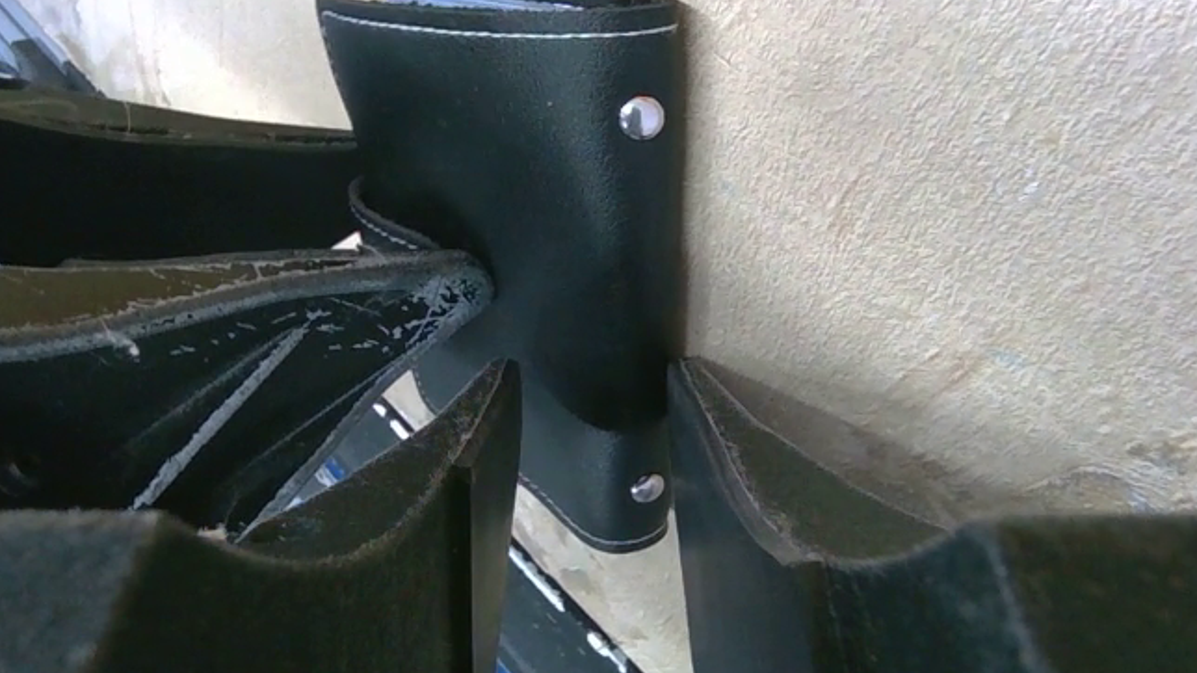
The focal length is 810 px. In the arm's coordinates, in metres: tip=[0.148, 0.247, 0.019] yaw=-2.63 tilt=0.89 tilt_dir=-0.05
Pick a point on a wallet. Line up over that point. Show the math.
Wallet: at (523, 147)
Going straight down, the gripper lands at: (593, 372)
Gap right in the image ≈ -0.010 m
Gap up in the image ≈ 0.041 m
Image right, in the arm's axes = (cos(yaw), sin(yaw)) = (cos(-2.63), sin(-2.63)) = (-0.872, -0.490)
Image up, in the arm's axes = (-sin(yaw), cos(yaw)) = (0.490, -0.872)
Move = gap right × image right + gap up × image up = -0.010 × (-0.872, -0.490) + 0.041 × (0.490, -0.872) = (0.029, -0.031) m
Target = tip + move = (0.148, 0.247) + (0.029, -0.031) = (0.177, 0.216) m
Distance to move = √(0.029² + (-0.031)²) = 0.042 m
Lined up before the move (within 0.02 m)? 0.042 ≥ 0.02, so no
